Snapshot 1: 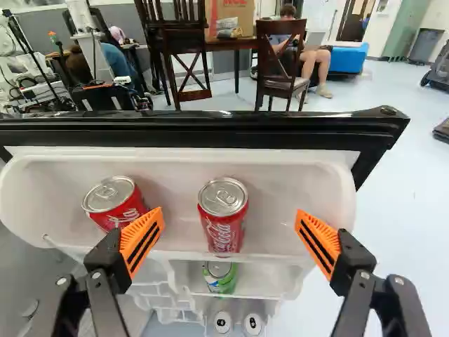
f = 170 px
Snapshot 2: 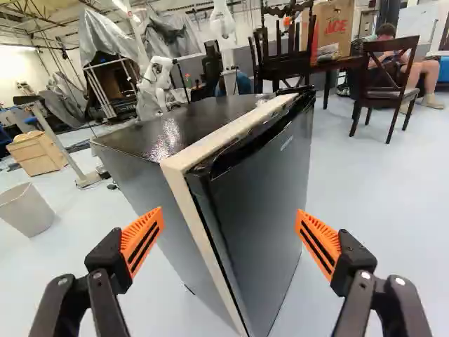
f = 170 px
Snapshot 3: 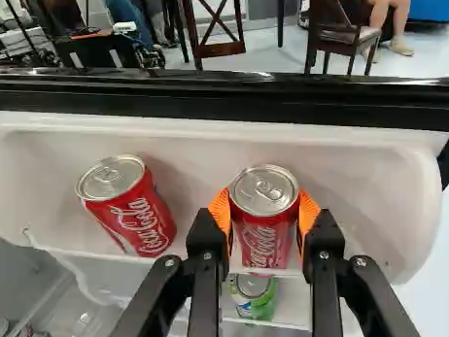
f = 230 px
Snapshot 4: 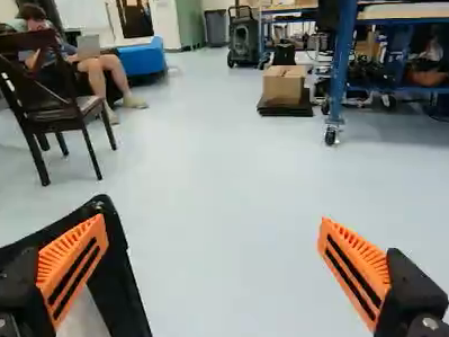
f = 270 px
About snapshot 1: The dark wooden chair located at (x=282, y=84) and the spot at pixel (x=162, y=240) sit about 5.5 ft from each other.
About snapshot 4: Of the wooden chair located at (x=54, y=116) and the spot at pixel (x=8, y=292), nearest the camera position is the spot at pixel (x=8, y=292).
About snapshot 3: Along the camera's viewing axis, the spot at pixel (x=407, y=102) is 0.4 ft out.
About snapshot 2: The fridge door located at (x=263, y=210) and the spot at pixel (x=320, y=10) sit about 8.9 ft from each other.
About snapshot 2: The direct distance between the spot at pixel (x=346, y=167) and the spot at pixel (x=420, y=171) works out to 1.6 ft.
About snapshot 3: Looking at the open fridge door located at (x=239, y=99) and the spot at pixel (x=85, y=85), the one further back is the spot at pixel (x=85, y=85).
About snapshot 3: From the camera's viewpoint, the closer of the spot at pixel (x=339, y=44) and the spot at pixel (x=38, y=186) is the spot at pixel (x=38, y=186).
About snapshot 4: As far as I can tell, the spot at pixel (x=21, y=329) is 0.3 ft from the camera.
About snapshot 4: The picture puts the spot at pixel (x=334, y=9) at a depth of 10.8 ft.
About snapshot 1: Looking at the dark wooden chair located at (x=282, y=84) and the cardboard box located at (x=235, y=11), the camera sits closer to the dark wooden chair.
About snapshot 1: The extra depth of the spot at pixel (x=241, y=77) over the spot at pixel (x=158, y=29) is 7.0 ft.
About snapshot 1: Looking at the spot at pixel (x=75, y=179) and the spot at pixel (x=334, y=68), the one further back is the spot at pixel (x=334, y=68).
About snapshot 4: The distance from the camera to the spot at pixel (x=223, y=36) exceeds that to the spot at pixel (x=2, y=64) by 18.7 ft.
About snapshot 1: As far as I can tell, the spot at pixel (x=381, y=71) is 13.0 ft from the camera.
